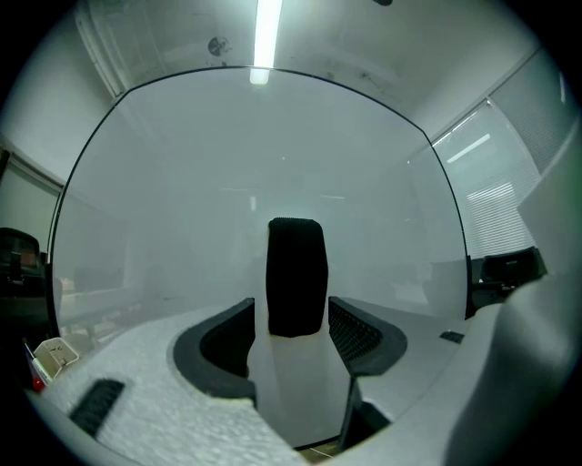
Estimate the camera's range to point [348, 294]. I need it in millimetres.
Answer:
roughly 152 millimetres
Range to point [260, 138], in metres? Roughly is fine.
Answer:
roughly 0.17 metres
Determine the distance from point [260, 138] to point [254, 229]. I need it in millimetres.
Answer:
roughly 133 millimetres
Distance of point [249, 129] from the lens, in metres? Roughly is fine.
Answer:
roughly 0.17 metres
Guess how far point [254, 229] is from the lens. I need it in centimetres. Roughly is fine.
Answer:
roughly 14 centimetres
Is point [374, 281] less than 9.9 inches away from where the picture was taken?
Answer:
yes
